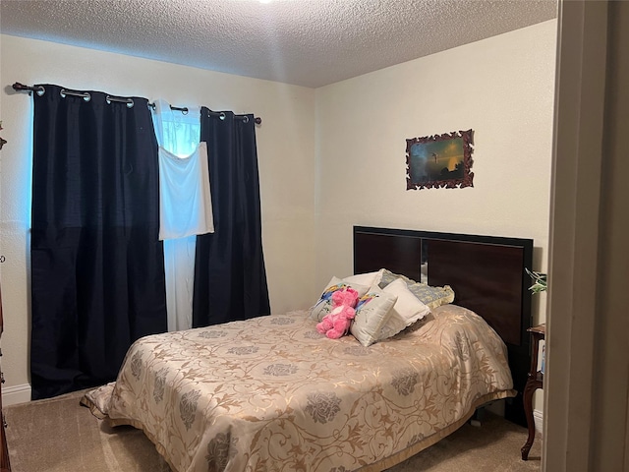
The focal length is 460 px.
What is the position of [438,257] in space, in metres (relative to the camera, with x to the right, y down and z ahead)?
(0.91, 0.15, 3.35)

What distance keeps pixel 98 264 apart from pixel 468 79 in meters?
2.97

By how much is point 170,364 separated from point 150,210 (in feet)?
5.07

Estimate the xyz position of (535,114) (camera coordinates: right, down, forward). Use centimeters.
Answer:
(137, -76, 287)

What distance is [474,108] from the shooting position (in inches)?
126

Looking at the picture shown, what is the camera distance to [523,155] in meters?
2.94

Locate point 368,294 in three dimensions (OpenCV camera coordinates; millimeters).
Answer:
(356, 389, 3059)

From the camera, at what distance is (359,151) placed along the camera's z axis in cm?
413

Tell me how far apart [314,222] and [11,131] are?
2.65 meters

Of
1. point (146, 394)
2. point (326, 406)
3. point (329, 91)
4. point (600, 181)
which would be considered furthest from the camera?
point (329, 91)

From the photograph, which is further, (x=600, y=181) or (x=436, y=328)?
(x=436, y=328)

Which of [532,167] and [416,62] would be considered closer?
[532,167]

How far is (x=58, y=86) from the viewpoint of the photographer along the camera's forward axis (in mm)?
3238

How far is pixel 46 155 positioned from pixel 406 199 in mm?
2653

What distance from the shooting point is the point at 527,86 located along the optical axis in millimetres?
2898

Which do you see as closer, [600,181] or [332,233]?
[600,181]

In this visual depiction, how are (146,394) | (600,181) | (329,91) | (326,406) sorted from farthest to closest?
(329,91)
(146,394)
(326,406)
(600,181)

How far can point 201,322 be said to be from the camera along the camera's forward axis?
3.93 meters

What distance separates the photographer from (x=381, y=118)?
3893 millimetres

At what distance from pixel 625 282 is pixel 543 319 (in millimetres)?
2662

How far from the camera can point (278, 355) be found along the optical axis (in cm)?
255

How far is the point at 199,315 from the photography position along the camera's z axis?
3904mm

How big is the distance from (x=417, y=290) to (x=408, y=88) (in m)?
1.62
